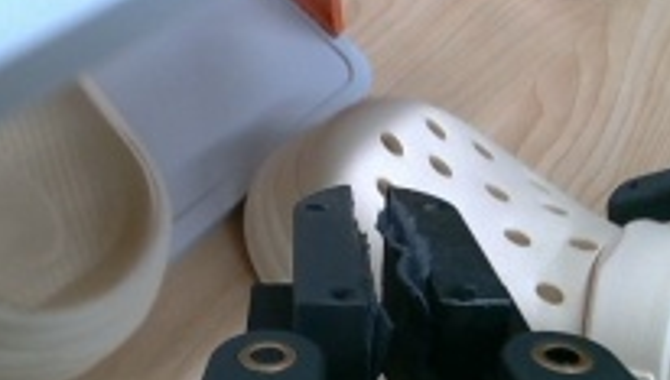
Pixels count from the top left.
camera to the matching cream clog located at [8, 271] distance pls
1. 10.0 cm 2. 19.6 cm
2
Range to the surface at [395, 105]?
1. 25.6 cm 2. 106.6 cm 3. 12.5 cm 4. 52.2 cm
1
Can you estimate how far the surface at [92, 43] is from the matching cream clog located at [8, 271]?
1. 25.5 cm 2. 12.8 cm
2
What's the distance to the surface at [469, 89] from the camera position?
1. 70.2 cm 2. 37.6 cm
2
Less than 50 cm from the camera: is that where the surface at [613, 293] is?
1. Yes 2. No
1
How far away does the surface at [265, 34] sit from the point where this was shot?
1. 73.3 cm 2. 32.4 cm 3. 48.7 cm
2
